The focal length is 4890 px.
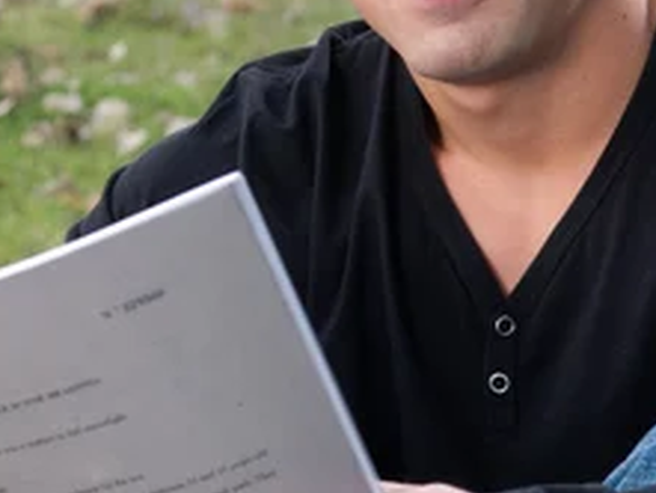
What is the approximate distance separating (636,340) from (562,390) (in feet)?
0.28

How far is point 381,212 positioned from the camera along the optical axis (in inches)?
166

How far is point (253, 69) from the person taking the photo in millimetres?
4591

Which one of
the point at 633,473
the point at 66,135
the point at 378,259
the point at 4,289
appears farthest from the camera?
the point at 66,135

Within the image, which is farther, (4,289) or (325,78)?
(325,78)

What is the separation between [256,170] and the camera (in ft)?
14.4

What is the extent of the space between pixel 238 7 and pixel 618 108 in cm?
881

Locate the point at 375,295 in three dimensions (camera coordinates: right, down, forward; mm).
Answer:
(41, 42, 4217)

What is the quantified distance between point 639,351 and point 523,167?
0.31 meters

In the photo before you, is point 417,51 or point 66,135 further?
point 66,135

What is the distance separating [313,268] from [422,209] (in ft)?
0.47

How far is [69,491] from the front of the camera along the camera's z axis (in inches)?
116

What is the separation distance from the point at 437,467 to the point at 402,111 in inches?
13.6

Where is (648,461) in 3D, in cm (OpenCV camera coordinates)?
(23, 15, 347)

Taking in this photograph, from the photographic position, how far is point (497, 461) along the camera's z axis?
407 centimetres

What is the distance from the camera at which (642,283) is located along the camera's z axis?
3918 mm

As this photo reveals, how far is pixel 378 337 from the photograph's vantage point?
167 inches

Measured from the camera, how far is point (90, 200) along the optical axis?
31.2 ft

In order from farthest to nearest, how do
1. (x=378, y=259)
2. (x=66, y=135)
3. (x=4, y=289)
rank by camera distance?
(x=66, y=135) > (x=378, y=259) > (x=4, y=289)

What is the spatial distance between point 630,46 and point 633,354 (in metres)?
0.34

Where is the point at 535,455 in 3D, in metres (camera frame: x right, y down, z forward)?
(0.17, 0.17, 4.03)

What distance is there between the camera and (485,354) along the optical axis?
4083 millimetres

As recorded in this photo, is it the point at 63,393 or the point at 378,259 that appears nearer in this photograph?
the point at 63,393
